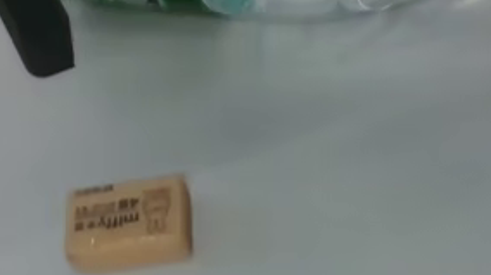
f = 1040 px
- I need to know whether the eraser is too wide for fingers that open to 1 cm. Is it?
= yep
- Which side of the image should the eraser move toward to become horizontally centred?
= right
